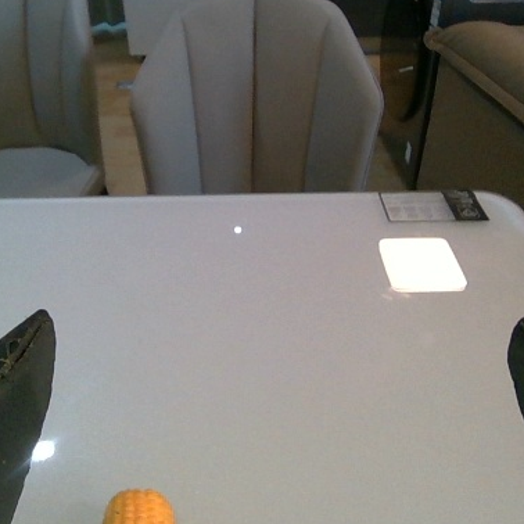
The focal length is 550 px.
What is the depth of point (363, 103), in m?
0.937
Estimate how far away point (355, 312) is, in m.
0.624
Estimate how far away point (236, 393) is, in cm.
52.9
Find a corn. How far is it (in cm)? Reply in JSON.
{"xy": [135, 512], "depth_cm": 36.5}
